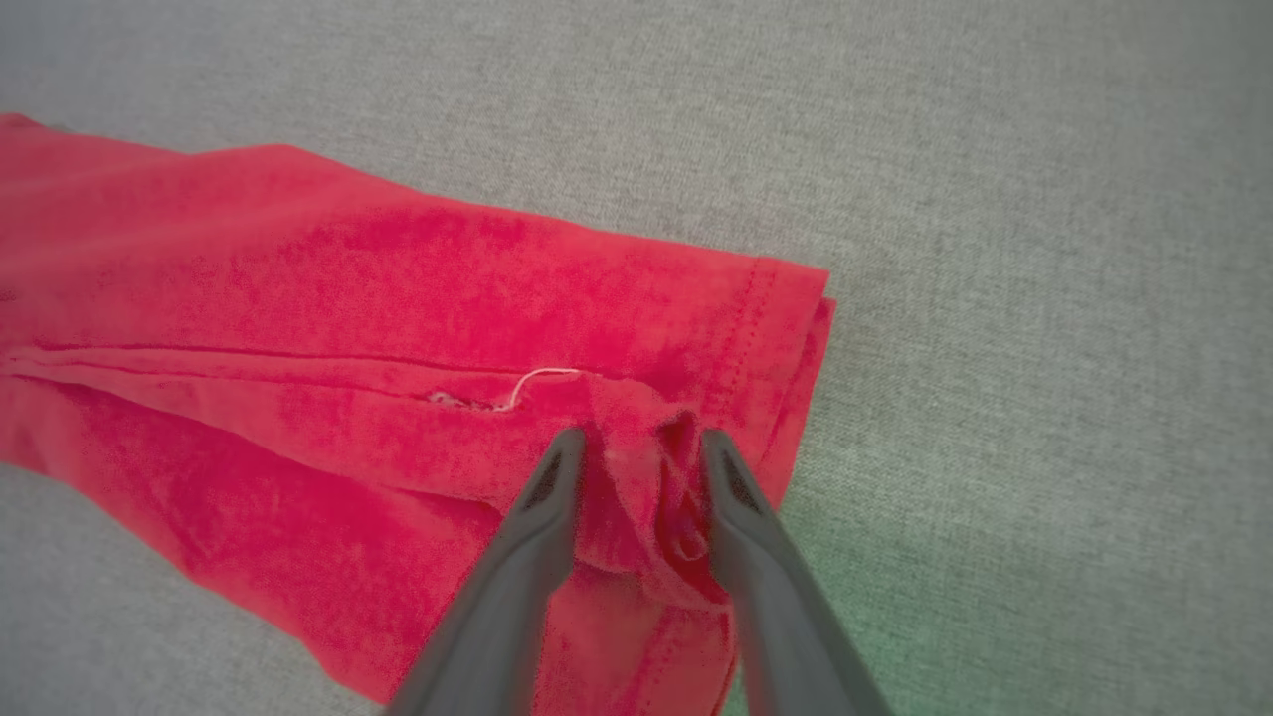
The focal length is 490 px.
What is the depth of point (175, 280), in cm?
12.9
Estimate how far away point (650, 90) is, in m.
0.160
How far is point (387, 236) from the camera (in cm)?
12.8
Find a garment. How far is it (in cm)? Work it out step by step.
Pixel: (280, 319)
Endpoints: (314, 655), (421, 194)
Span in the image = √((421 − 314)² + (655 − 194)²) = 473 px
True span ≈ 11.5 cm
Distance = focal length × true span ÷ span in the image = 490 × 11.5 ÷ 473 = 11.9 cm
